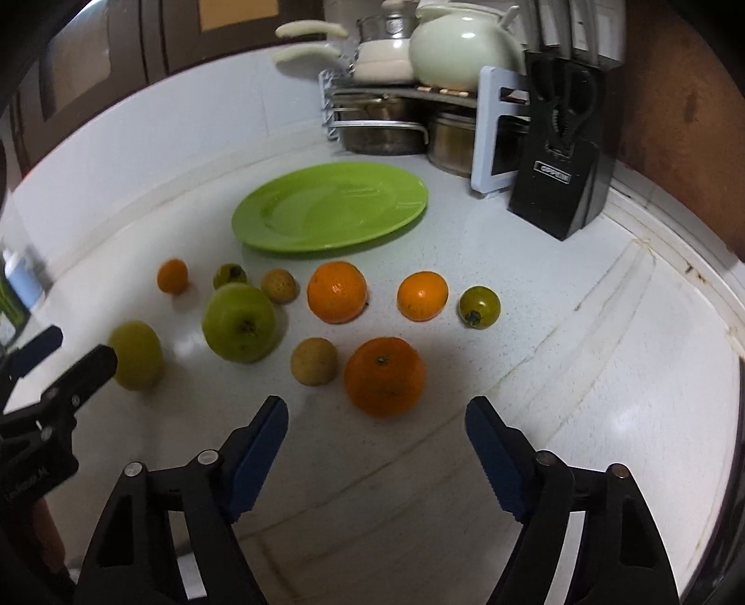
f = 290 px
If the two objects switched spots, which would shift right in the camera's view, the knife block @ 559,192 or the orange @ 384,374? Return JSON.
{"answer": "the orange"}

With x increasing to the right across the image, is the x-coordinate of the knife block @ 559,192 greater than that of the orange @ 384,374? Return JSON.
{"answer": "yes"}

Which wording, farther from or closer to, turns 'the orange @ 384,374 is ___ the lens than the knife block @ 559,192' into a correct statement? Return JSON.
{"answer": "closer to"}

